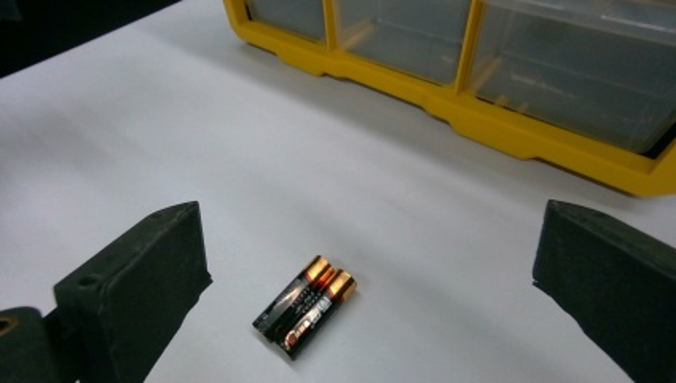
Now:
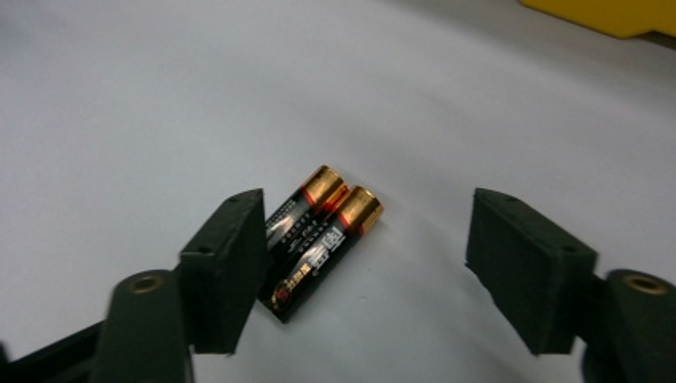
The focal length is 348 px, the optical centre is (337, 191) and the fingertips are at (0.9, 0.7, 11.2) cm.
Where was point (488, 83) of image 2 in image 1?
[433, 192]
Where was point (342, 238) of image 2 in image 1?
[329, 303]
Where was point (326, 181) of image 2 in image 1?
[320, 265]
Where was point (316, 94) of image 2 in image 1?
[312, 203]
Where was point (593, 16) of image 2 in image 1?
[501, 145]
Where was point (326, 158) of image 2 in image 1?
[319, 250]
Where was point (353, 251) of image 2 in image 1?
[337, 312]
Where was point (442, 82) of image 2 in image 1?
[401, 191]
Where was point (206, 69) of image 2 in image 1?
[233, 183]
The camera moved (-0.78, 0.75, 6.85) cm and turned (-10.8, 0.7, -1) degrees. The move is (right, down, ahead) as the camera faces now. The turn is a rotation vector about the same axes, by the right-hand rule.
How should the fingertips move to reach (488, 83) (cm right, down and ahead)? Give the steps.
In image 1: (433, 192)
Lens distortion: small
Corrected for the turn = (433, 192) rotated by (10.8, -0.7, 1) degrees = (431, 127)
Shift in x = 431 - 488 = -57 px
Pixels from centre = 431 - 337 = 94 px
Depth = (focal length * move right - pixels from centre * move ahead) / shift = (348 * (-0.78) - 94 * 6.85) / (-57) = (-271.44 - 643.9) / (-57) = -915.34 / (-57) = 16.1 cm
Right of the camera = (x - centre x) * depth / focal length = (488 - 337) * 16.1 / 348 = 7.0 cm
Down from the camera = (y - centre y) * depth / focal length = (83 - 191) * 16.1 / 348 = -5.0 cm
Offset = (right, down, depth) - fingertips = (7.0, -5.0, 16.1) - (0.9, 0.7, 11.2) = (6.1, -5.7, 4.9) cm
Between the fingers? no
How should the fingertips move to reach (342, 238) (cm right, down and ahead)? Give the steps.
In image 1: (329, 303)
Lens distortion: small
Corrected for the turn = (329, 303) rotated by (10.8, -0.7, 1) degrees = (324, 234)
Shift in x = 324 - 342 = -18 px
Pixels from centre = 324 - 337 = -13 px
Depth = (focal length * move right - pixels from centre * move ahead) / shift = (348 * (-0.78) - (-13) * 6.85) / (-18) = (-271.44 - (-89.05)) / (-18) = -182.39 / (-18) = 10.1 cm
Right of the camera = (x - centre x) * depth / focal length = (342 - 337) * 10.1 / 348 = 0.1 cm
Down from the camera = (y - centre y) * depth / focal length = (238 - 191) * 10.1 / 348 = 1.4 cm
Offset = (right, down, depth) - fingertips = (0.1, 1.4, 10.1) - (0.9, 0.7, 11.2) = (-0.8, 0.7, -1.1) cm
Between the fingers? yes
